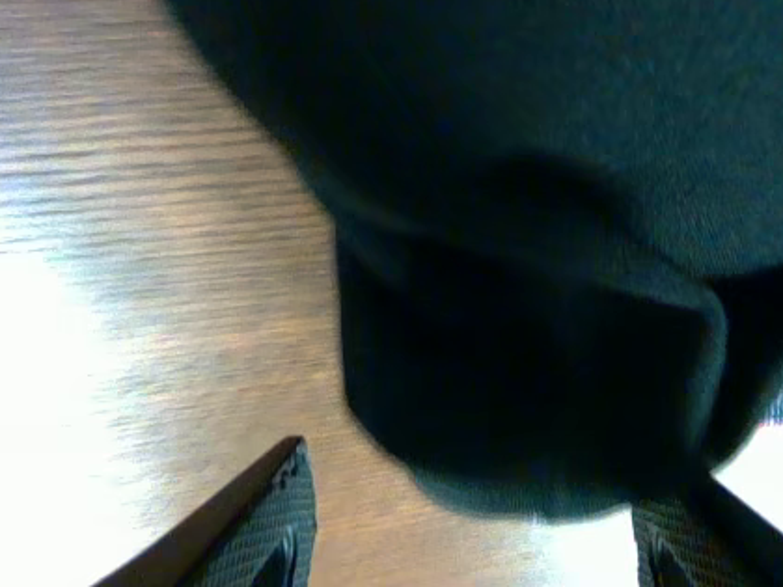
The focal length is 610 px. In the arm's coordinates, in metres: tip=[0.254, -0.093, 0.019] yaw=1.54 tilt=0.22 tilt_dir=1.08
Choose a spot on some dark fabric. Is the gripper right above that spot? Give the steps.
Dark fabric: pixel (655, 133)
Where the gripper would land: (451, 378)
Error right in the image ≈ 0.037 m
Error up in the image ≈ 0.042 m
Image right, in the arm's axes = (cos(yaw), sin(yaw)) = (cos(1.54), sin(1.54)) = (0.031, 1.000)
Image up, in the arm's axes = (-sin(yaw), cos(yaw)) = (-1.000, 0.031)
Move = error right × image right + error up × image up = 0.037 × (0.031, 1.000) + 0.042 × (-1.000, 0.031) = (-0.041, 0.038) m
Goal = tip + move = (0.254, -0.093) + (-0.041, 0.038) = (0.213, -0.055) m
Length of the move = √((-0.041)² + 0.038²) = 0.056 m
Lined up (within 0.02 m)? 0.056 ≥ 0.02, so no
